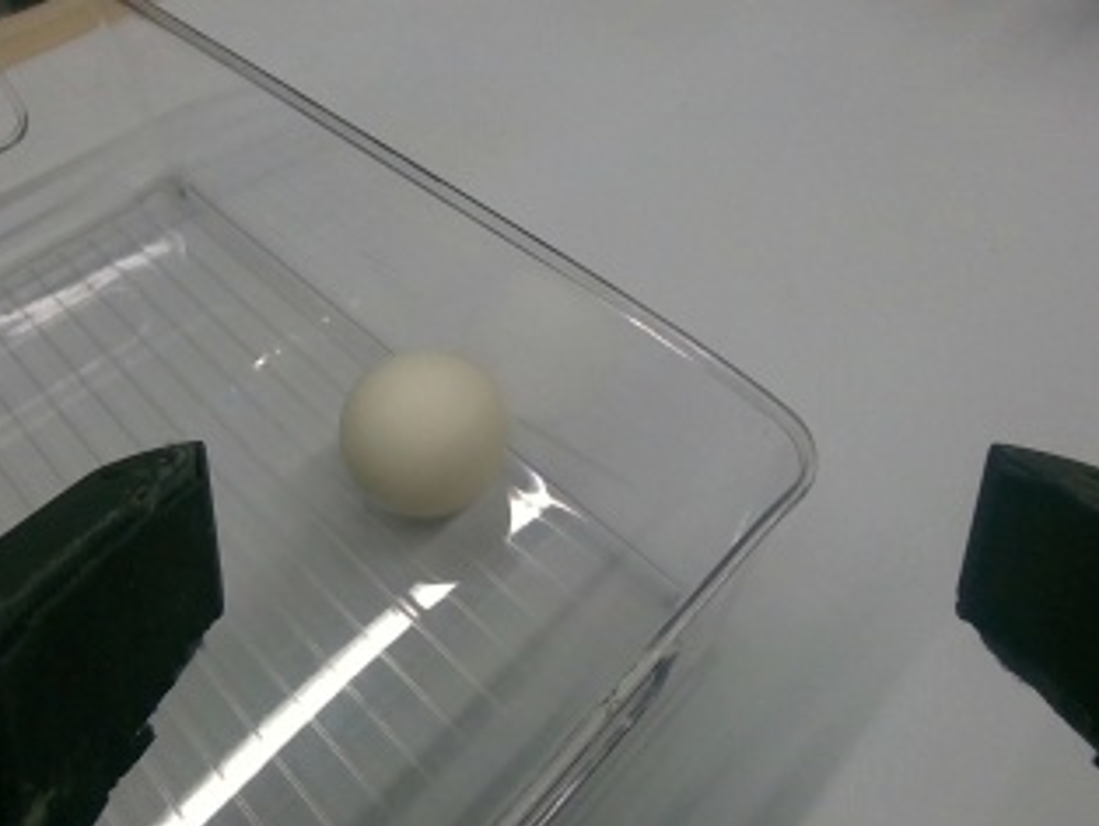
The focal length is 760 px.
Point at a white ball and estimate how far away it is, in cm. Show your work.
Pixel: (425, 411)
Endpoints: (341, 435), (505, 435)
Size in pixels = 505 - 341 = 164 px
Actual size ≈ 4.2 cm
Depth = focal length · actual size / size in pixels = 760 · 4.2 / 164 = 19.5 cm
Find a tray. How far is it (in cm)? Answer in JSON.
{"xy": [110, 257], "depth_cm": 26.3}
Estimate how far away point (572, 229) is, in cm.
26.7
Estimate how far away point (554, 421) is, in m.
0.221
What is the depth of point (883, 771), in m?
0.166
